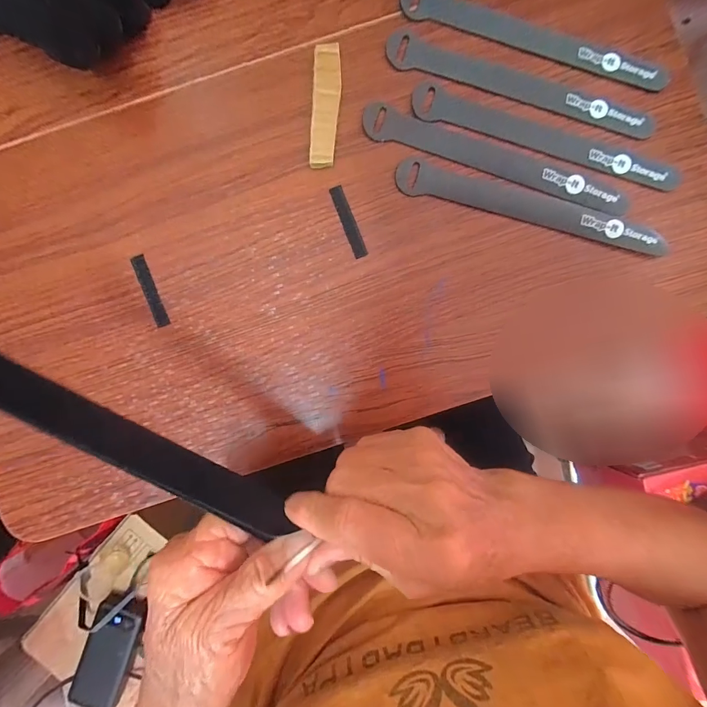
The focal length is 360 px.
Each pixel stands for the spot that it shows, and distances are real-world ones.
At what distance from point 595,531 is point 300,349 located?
215 mm

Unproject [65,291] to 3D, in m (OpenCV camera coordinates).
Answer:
(-0.214, -0.046, 0.265)

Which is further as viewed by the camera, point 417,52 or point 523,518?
point 417,52

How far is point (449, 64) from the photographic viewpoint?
0.260 m

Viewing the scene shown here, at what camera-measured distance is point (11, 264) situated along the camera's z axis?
26.1 cm

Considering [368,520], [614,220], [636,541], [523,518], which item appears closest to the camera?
[368,520]

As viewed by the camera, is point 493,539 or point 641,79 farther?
point 641,79

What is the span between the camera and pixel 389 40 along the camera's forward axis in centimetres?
25.9

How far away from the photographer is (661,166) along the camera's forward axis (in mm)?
255

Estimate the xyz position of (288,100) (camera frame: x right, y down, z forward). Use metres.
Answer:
(-0.047, -0.182, 0.257)

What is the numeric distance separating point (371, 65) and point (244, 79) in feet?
0.306

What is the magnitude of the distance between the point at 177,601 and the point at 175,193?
255 mm

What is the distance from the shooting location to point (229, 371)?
263 mm

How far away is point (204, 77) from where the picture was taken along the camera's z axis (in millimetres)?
261

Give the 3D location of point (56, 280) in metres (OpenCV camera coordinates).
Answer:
(-0.220, -0.054, 0.263)

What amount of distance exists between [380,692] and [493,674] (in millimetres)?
64

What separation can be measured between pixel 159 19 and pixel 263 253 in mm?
186

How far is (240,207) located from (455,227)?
0.159m

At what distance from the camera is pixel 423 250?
0.262 metres

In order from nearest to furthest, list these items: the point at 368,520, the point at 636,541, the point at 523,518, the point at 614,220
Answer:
the point at 368,520
the point at 523,518
the point at 636,541
the point at 614,220

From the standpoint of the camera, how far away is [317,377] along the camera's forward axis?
26.5 centimetres

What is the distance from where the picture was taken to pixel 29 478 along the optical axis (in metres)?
0.260
